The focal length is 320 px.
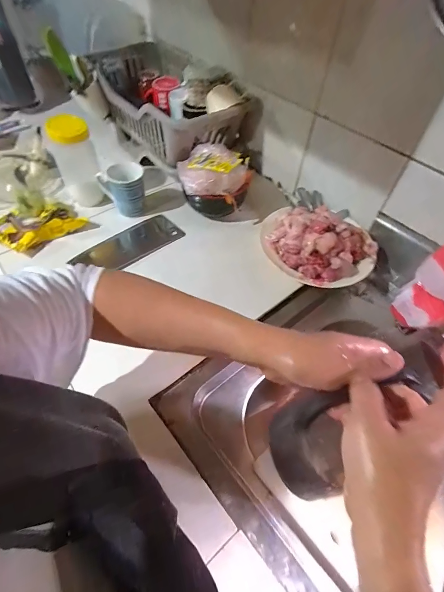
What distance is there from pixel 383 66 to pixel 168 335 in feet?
1.900

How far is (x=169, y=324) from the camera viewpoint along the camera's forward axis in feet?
0.965

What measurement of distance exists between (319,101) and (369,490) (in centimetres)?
66.3

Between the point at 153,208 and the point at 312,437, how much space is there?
0.553 m

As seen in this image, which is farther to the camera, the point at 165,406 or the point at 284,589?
the point at 165,406

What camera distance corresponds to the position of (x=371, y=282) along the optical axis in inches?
26.12

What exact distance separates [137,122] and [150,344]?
60.7 centimetres

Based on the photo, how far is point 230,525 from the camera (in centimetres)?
36.6

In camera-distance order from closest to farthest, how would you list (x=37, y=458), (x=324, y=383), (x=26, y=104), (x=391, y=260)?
1. (x=37, y=458)
2. (x=324, y=383)
3. (x=391, y=260)
4. (x=26, y=104)

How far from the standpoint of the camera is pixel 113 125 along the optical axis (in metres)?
0.847

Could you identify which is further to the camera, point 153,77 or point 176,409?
point 153,77

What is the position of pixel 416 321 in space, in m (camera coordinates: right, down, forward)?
(0.278, 0.036, 0.457)

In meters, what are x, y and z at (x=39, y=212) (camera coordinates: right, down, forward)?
(-0.363, -0.166, 0.637)

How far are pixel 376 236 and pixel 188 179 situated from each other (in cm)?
38.6

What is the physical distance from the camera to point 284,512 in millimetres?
402

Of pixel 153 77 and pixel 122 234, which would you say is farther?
pixel 153 77

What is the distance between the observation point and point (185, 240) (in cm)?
65.4

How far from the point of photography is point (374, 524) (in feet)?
0.575

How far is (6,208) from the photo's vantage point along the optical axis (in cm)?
70.8

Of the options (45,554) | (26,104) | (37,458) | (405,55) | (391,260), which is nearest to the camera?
(45,554)

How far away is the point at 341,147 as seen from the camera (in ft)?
2.108

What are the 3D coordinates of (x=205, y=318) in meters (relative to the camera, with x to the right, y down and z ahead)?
(-0.015, 0.021, 0.291)

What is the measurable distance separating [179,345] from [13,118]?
1.014m
